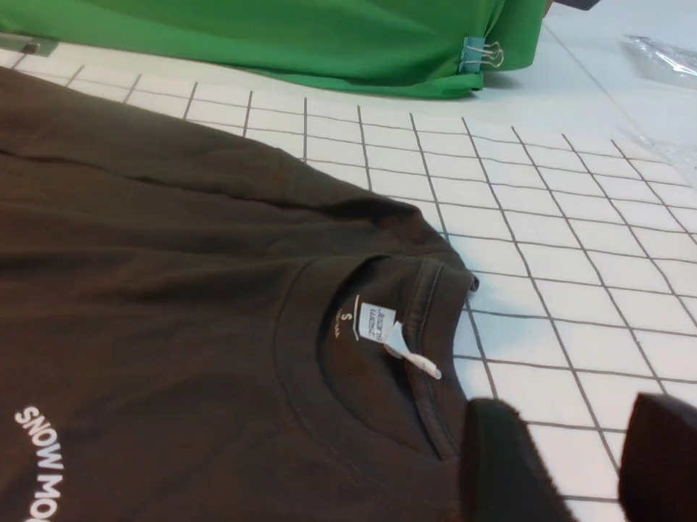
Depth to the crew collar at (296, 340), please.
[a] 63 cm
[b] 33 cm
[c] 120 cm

b

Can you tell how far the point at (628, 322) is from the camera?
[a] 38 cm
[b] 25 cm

a

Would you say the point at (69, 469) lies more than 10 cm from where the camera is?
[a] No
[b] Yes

b

